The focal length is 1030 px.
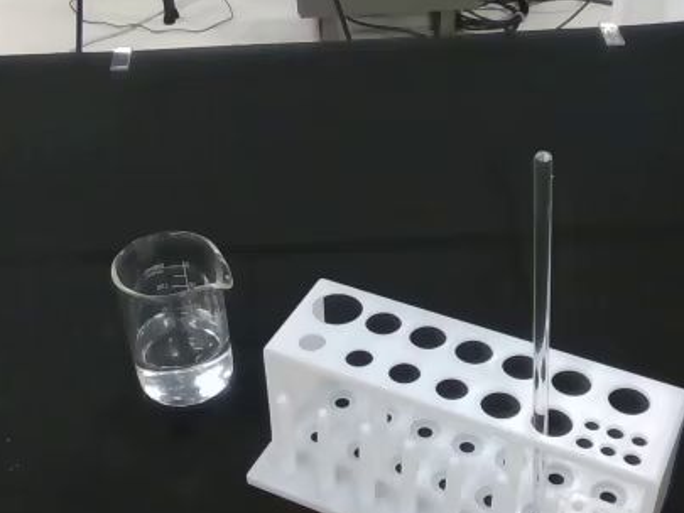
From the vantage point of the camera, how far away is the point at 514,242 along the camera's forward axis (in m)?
0.810

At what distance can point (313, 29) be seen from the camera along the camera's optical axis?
276.8 centimetres

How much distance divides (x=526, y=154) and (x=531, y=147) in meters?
0.011

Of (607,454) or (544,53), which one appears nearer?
(607,454)

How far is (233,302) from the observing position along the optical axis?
760 millimetres

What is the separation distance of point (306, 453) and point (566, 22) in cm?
240.2

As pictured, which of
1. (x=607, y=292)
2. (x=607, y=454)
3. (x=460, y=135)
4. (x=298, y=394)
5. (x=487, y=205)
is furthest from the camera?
(x=460, y=135)

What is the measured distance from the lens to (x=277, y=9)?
9.397 ft

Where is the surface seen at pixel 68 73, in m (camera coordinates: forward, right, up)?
(1.040, -0.273, 0.183)

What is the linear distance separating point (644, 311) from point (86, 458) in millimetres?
399

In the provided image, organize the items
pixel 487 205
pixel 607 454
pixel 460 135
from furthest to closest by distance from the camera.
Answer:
pixel 460 135 > pixel 487 205 > pixel 607 454

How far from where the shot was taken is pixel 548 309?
0.501 m

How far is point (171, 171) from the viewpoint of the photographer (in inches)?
35.44

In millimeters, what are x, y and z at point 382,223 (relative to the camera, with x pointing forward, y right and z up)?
(834, 33, 27)

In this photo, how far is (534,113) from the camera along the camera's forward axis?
96.0 cm

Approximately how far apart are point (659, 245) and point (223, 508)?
0.401 metres

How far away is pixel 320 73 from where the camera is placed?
103.0 centimetres

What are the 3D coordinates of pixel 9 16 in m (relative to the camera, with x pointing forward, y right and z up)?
(2.863, -0.909, 0.659)

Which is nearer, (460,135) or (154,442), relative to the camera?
(154,442)

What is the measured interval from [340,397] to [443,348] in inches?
2.59

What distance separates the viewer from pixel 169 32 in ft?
9.091

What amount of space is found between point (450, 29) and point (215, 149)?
1.886 metres

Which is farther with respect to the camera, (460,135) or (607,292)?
(460,135)
